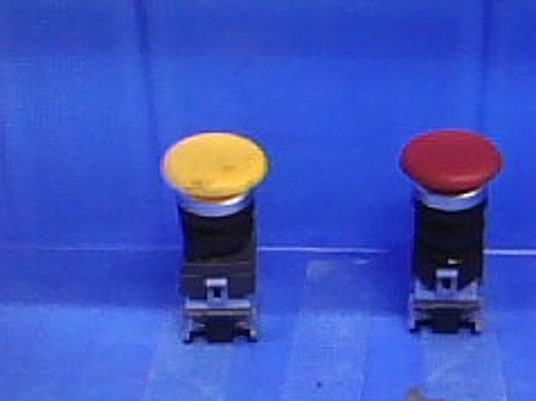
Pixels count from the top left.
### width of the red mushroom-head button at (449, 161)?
3.7 cm

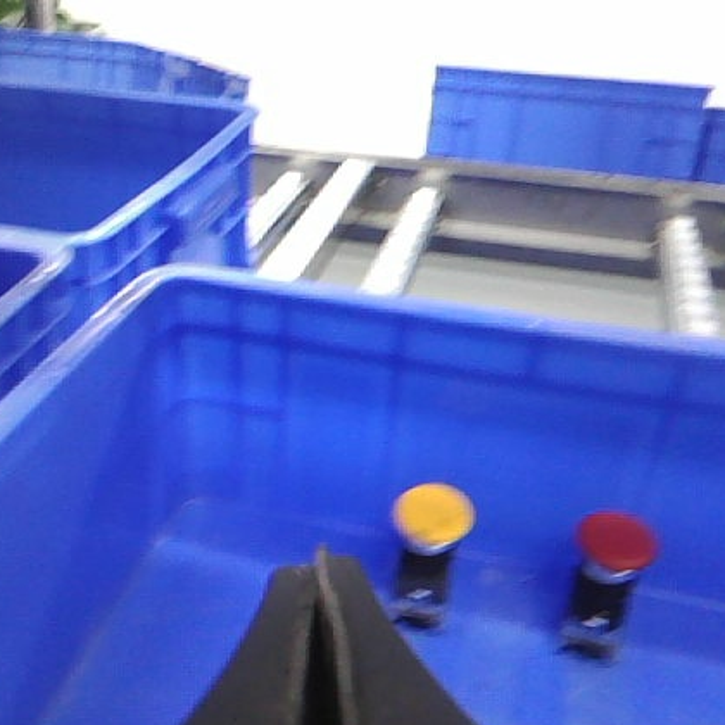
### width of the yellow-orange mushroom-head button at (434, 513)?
3.9 cm

